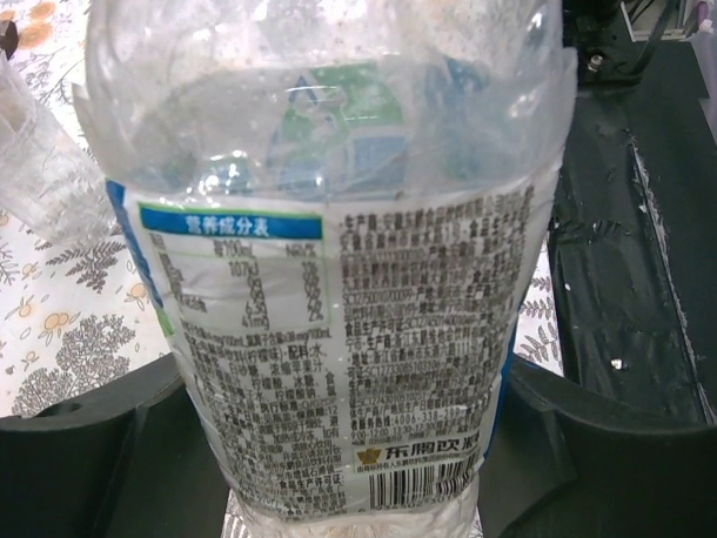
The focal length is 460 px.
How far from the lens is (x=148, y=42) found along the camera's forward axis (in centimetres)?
5.2

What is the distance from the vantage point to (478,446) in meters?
0.084

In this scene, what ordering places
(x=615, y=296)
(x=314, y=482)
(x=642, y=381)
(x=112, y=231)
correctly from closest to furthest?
(x=314, y=482) → (x=642, y=381) → (x=615, y=296) → (x=112, y=231)

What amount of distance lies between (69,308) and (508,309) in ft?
1.065

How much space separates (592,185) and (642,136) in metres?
0.058

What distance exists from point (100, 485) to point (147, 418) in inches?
0.50

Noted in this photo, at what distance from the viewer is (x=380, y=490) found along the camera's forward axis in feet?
0.274

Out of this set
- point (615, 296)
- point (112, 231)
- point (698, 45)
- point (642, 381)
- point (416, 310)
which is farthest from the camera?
point (698, 45)

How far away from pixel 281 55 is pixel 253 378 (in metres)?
0.043

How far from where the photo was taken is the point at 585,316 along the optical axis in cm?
27.7

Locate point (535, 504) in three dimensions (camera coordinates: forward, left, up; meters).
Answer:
(0.083, -0.032, -0.043)

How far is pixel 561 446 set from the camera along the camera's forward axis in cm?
7.2

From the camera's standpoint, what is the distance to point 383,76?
0.051 metres

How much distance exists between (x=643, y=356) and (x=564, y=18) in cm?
28.4

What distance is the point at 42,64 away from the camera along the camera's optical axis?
1.423ft

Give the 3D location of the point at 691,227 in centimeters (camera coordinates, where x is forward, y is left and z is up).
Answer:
(29.4, -21.4, 2.7)

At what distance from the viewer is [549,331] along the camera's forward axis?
0.271m

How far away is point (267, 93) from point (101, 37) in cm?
2.1

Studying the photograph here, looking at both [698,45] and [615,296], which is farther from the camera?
[698,45]

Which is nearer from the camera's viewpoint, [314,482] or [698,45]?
[314,482]

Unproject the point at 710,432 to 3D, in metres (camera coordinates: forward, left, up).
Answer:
(0.043, -0.034, -0.016)

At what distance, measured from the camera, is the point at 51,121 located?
27.5cm
